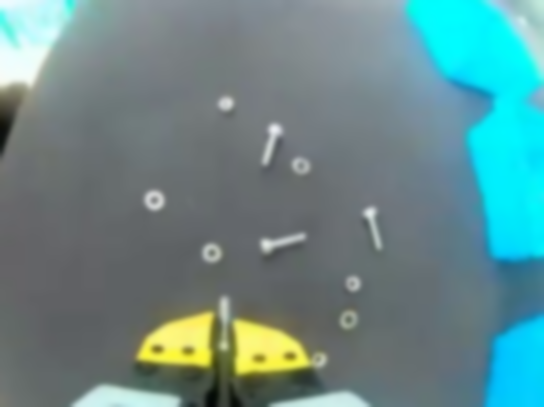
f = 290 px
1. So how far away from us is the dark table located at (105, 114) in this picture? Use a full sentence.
Measured from the camera, the dark table located at (105, 114) is 6 in away.
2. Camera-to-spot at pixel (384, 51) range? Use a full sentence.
The z-distance from the camera to the spot at pixel (384, 51) is 9 in.
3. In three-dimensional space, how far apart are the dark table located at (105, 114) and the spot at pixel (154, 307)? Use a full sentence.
A straight line from the dark table located at (105, 114) to the spot at pixel (154, 307) would be 5 in long.
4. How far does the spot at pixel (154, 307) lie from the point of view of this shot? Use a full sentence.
Along the camera's viewing axis, the spot at pixel (154, 307) is 5 in out.
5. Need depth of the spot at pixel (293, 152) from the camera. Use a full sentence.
From the viewpoint of this photo, the spot at pixel (293, 152) is 7 in away.
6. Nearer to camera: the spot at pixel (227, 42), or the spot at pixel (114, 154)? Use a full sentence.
For the spot at pixel (227, 42) versus the spot at pixel (114, 154), closer to the camera is the spot at pixel (114, 154).
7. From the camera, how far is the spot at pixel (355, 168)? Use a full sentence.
The distance between the camera and the spot at pixel (355, 168) comes out to 7 in.
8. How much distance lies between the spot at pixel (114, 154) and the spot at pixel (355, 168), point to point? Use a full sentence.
As the crow flies, the spot at pixel (114, 154) to the spot at pixel (355, 168) is 6 in.
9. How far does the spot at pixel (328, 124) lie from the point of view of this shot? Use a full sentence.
The camera is separated from the spot at pixel (328, 124) by 7 in.
